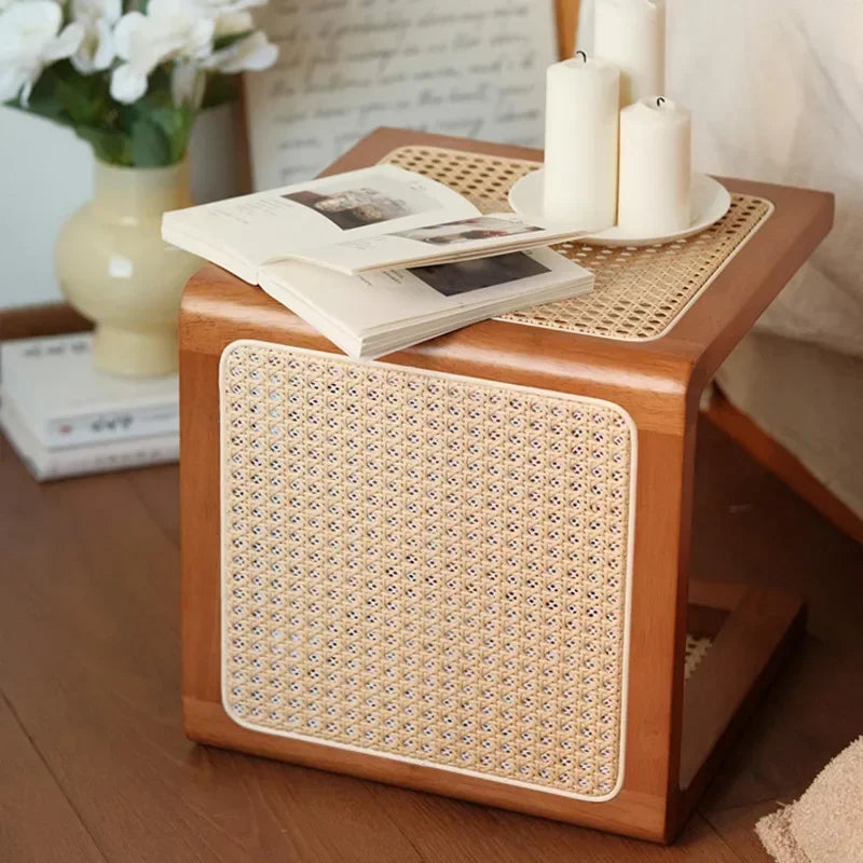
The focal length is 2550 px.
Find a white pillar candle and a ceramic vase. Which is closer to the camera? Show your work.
White pillar candle: at (580, 142), depth ≈ 197.5 cm
Ceramic vase: at (128, 266), depth ≈ 251.1 cm
Depths: 197.5 < 251.1
Closer: white pillar candle
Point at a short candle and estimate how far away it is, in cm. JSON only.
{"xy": [655, 167], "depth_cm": 195.7}
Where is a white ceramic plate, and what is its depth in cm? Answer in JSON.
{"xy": [615, 235], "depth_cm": 197.8}
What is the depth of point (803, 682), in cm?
216.7
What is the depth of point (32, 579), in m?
2.329
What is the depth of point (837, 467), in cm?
238.5
